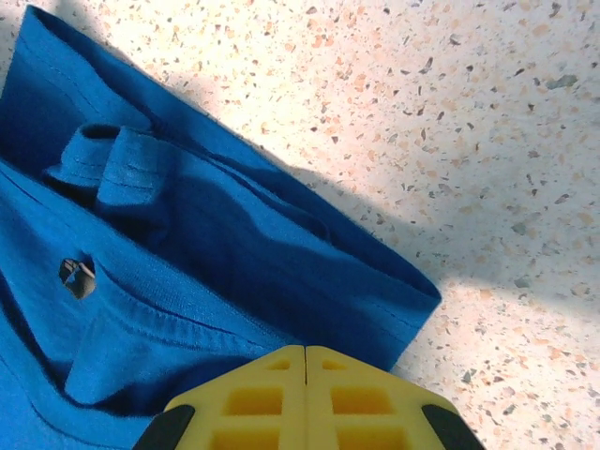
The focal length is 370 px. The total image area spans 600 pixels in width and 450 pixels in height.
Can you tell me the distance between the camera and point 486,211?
0.116m

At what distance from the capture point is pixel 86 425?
0.445ft

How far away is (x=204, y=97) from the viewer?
0.465 feet

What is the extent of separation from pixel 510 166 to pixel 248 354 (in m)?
0.101

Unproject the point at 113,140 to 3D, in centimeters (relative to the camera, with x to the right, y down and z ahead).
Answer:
(-6.3, -3.0, 12.3)

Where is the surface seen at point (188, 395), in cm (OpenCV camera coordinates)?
(-2.1, 3.1, 6.7)

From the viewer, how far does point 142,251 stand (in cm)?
11.8

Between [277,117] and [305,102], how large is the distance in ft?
0.038

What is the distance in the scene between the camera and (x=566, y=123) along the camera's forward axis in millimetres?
107

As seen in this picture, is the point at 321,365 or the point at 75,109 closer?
the point at 321,365

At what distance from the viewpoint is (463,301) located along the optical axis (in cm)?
12.1

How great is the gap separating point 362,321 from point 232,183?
0.066 metres

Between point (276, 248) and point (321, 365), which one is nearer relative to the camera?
point (321, 365)

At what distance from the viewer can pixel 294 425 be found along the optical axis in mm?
58

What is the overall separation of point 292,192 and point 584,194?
9.1 cm

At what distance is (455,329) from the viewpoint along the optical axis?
0.402 feet

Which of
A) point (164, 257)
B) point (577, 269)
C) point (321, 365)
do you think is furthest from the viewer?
point (164, 257)

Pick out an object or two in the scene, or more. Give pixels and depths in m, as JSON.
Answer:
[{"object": "blue cloth", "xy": [187, 262], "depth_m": 0.136}]
